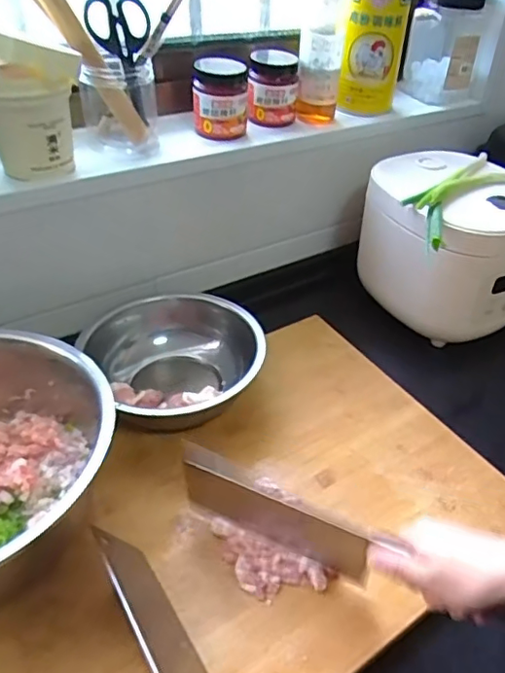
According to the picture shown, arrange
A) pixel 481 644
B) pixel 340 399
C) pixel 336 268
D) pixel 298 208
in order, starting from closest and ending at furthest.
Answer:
pixel 481 644 → pixel 340 399 → pixel 298 208 → pixel 336 268

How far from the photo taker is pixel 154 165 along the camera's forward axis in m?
0.67

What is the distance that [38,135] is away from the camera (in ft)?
1.93

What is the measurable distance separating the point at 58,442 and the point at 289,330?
12.82 inches

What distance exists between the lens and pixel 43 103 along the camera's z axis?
1.886 feet

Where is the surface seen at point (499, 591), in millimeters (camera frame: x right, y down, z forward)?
(165, 169, 360)

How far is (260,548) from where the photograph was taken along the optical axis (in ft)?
1.68

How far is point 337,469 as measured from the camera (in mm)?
588

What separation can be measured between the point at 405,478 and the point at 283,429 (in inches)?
5.62

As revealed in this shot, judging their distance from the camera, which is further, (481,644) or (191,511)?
(191,511)

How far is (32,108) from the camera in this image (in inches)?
22.52

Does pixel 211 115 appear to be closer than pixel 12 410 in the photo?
No

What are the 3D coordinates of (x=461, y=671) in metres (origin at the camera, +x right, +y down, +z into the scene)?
(0.172, 0.272, 0.445)

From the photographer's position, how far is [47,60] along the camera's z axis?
0.54 meters

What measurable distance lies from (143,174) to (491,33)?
58.2 centimetres

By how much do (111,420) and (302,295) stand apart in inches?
18.70

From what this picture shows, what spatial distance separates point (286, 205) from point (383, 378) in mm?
295

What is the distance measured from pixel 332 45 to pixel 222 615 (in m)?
0.66

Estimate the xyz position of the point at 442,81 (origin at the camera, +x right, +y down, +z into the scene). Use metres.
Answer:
(0.295, -0.395, 0.828)

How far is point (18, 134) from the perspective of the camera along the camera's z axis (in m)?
0.59

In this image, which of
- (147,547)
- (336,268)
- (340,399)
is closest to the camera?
(147,547)

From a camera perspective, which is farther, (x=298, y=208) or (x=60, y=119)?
(x=298, y=208)

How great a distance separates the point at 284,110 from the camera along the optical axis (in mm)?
742
